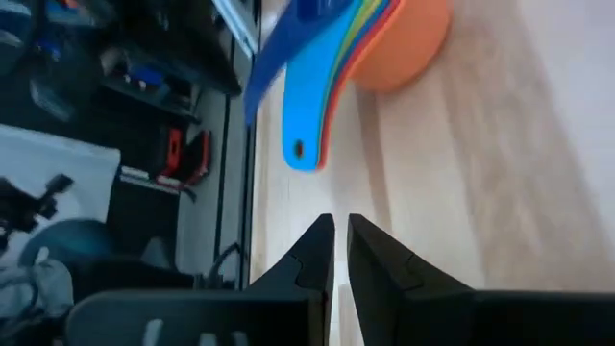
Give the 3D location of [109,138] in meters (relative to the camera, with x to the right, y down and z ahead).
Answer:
(-1.384, -0.250, 2.100)

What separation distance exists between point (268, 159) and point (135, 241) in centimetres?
208.6

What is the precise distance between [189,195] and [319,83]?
227.9 cm

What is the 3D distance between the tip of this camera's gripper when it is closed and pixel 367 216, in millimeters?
85

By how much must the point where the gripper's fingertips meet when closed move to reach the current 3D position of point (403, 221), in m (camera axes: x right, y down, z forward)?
(0.040, 0.007, 0.064)

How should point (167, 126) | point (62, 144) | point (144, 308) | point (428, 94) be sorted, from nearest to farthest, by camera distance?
point (144, 308), point (428, 94), point (62, 144), point (167, 126)

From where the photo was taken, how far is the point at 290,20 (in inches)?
6.74

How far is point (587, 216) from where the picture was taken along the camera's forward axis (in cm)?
11.8

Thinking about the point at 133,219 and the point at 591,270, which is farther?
the point at 133,219

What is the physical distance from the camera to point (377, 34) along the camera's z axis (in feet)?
0.505

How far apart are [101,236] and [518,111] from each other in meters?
1.446

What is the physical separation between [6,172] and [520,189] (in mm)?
2364

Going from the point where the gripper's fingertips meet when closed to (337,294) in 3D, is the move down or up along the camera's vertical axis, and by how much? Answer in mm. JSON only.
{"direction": "down", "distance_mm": 55}

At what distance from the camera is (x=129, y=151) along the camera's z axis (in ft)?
7.079

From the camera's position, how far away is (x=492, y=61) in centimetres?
16.0

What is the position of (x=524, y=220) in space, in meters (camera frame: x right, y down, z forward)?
(0.091, 0.019, 0.132)

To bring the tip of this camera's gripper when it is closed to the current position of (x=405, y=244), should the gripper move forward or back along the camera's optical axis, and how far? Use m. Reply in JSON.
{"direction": "forward", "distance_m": 0.059}

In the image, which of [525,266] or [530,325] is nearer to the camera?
[530,325]

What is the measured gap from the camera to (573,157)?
126mm

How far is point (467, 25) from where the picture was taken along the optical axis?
0.176 metres

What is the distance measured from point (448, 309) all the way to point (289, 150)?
0.142 meters

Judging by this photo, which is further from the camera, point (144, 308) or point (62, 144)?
point (62, 144)

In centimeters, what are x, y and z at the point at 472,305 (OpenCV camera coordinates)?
(2.1, 1.7, 3.9)

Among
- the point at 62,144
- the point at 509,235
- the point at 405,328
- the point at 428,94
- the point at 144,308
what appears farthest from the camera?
the point at 62,144

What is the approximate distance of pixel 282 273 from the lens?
6.5cm

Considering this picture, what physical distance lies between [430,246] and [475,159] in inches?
1.95

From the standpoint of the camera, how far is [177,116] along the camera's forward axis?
2.481 metres
